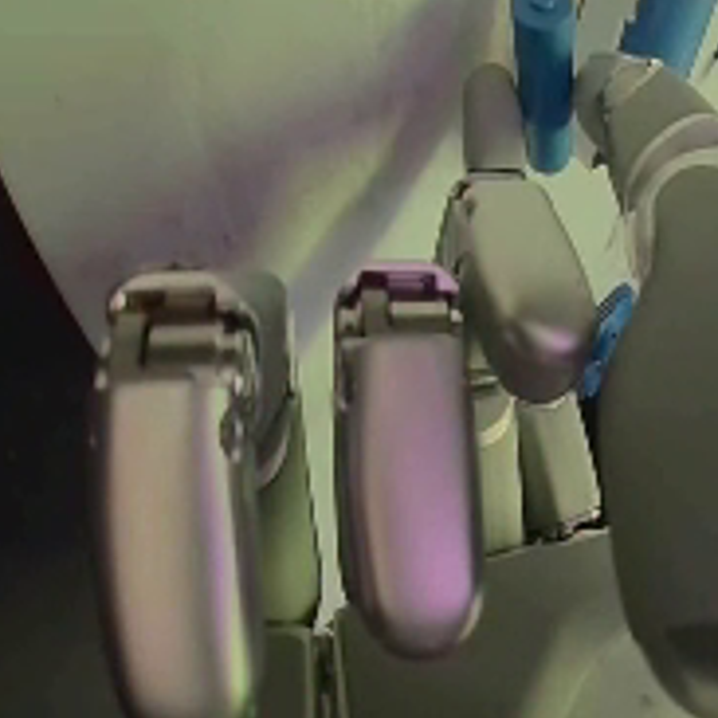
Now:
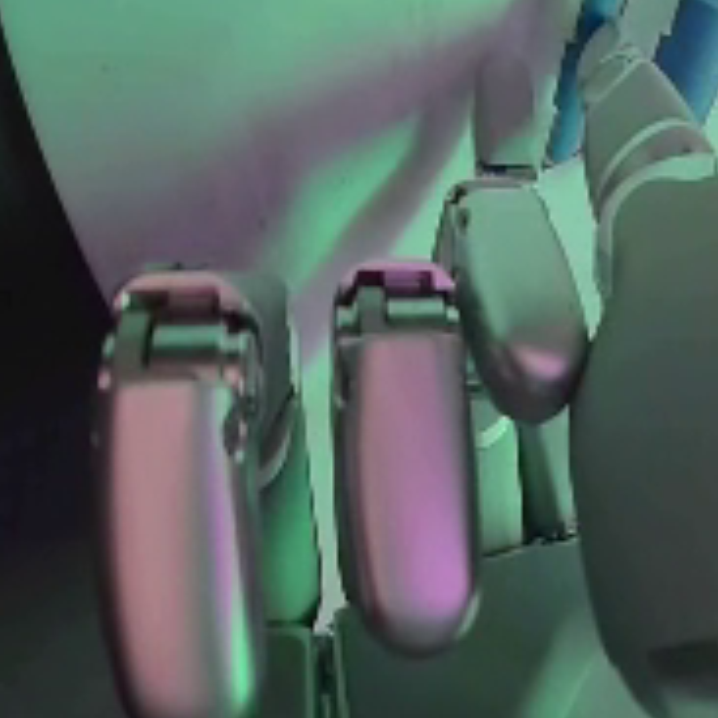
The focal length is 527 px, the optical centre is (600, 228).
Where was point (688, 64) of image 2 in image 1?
[655, 49]
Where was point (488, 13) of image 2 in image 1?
[444, 11]
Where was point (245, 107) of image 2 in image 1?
[201, 126]
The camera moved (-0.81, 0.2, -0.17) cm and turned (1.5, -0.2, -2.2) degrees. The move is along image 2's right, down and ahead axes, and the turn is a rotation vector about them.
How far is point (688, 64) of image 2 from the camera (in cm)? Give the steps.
Match in image 1: (655, 49)
Lens distortion: too large to triangulate
Depth ≈ 15.4 cm
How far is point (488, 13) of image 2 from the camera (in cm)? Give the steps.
Match in image 1: (444, 11)
Lens distortion: too large to triangulate
Depth ≈ 12.1 cm
